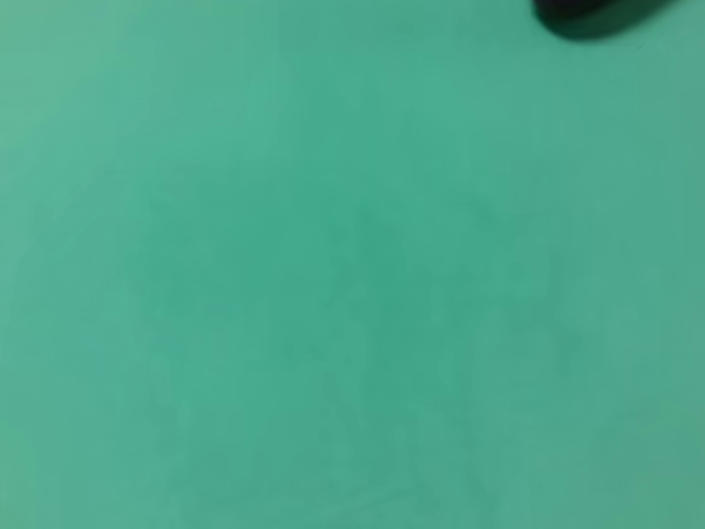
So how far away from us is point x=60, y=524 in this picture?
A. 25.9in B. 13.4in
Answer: B.
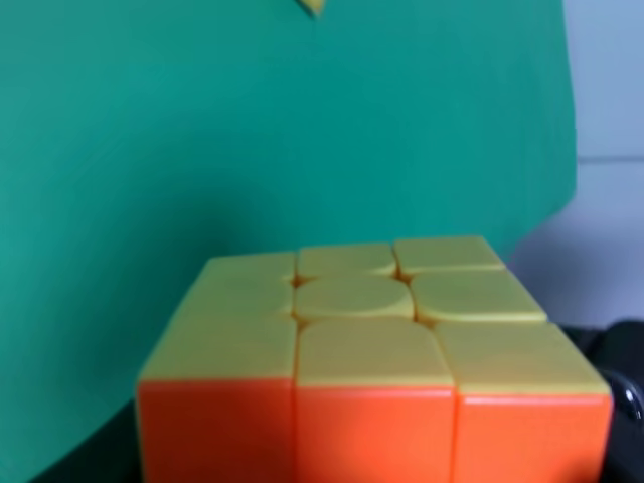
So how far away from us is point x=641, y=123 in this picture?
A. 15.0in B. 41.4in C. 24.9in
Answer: C.
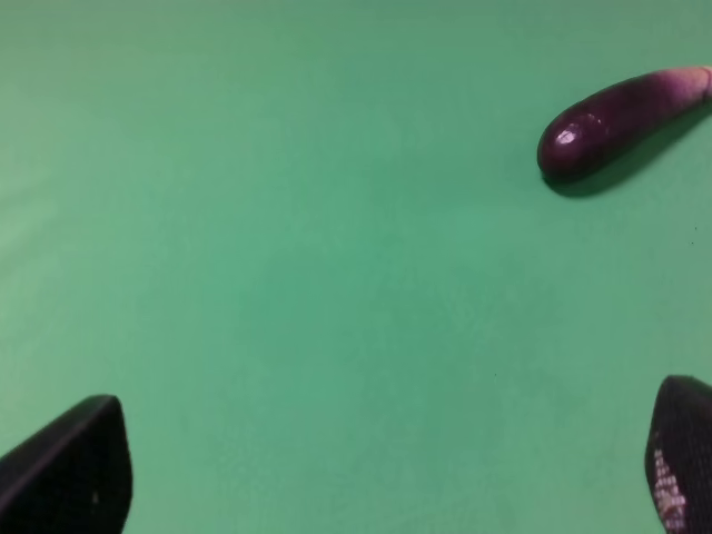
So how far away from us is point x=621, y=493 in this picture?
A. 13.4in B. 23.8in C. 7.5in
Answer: A.
